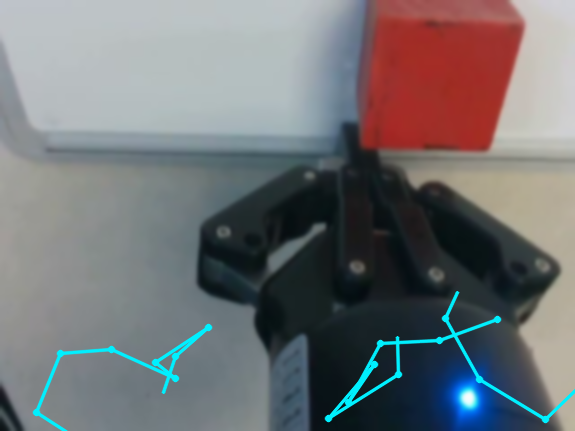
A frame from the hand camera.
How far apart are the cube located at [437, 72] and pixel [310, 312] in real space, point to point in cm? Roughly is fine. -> Around 11 cm.
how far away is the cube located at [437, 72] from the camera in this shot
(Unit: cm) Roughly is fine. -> Around 19 cm.
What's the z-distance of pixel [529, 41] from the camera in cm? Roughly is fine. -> Around 23 cm.
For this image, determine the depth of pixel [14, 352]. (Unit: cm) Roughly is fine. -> Around 38 cm.
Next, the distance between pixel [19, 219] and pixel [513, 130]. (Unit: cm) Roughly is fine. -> Around 27 cm.
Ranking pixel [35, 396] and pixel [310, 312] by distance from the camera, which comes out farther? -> Pixel [35, 396].
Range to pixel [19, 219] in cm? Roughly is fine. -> Around 31 cm.
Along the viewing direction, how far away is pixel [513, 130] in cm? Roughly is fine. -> Around 26 cm.
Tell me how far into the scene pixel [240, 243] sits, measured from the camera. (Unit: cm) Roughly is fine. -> Around 15 cm.
